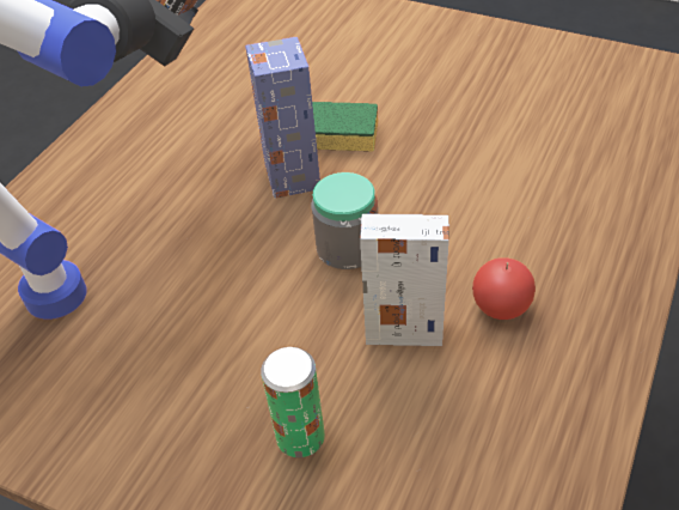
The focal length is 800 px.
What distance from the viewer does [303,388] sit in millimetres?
760

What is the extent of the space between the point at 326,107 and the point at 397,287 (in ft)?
1.458

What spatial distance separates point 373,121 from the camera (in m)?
1.192

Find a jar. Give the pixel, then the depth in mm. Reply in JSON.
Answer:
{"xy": [341, 217], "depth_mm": 967}

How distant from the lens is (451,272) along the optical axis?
102.3 centimetres

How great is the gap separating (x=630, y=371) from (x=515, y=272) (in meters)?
0.174

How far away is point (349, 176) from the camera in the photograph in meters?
1.007

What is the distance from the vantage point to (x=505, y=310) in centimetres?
92.5

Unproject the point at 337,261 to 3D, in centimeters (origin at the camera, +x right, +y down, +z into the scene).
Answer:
(-0.2, 0.9, 102.1)

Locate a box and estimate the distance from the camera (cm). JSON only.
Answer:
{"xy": [285, 115], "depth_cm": 104.3}

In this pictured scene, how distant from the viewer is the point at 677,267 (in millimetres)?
1006

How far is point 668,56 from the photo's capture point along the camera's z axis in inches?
52.30

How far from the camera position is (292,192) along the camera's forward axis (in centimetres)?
113.7

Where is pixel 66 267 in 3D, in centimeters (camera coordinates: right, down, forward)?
(-34.2, 1.6, 101.9)

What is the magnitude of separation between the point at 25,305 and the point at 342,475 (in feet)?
1.502

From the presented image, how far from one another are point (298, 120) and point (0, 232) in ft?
1.264

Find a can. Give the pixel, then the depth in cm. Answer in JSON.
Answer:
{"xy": [294, 401], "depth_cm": 76.9}
